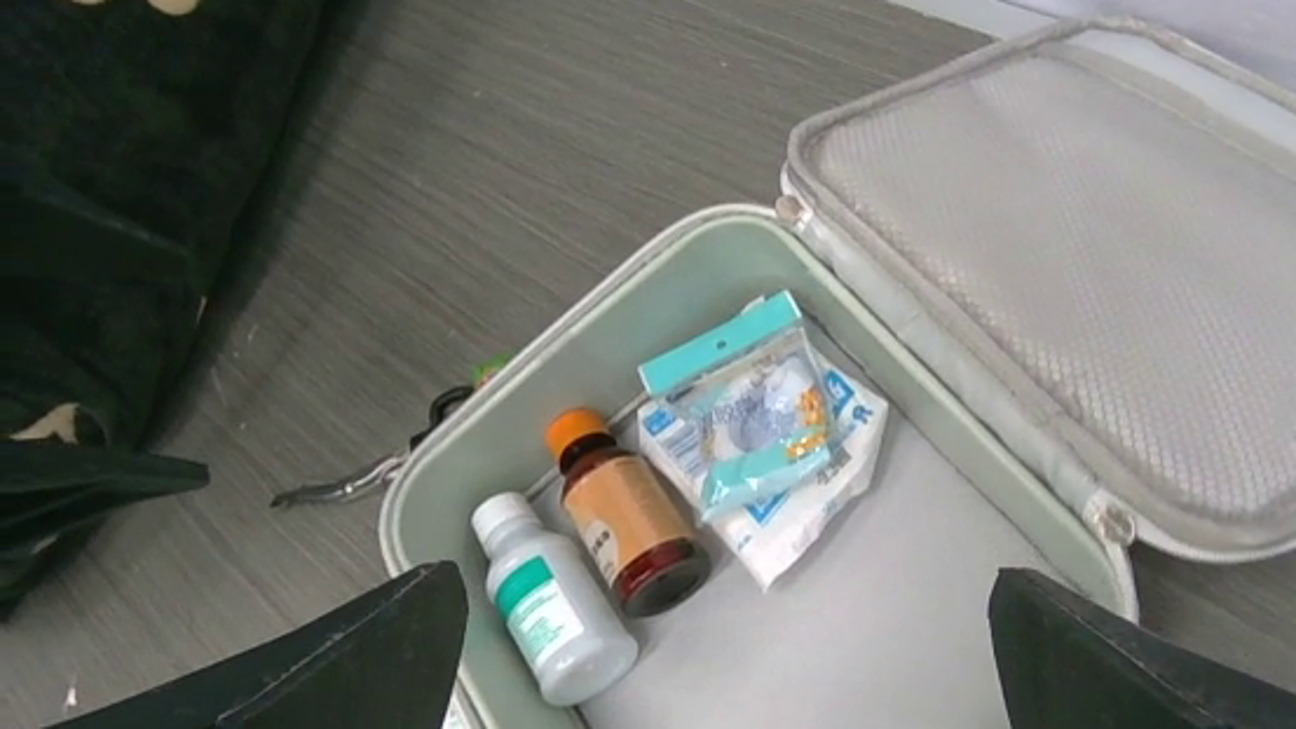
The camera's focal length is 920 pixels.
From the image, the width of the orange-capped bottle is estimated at 0.042m.
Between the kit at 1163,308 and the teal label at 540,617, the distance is 0.274m.
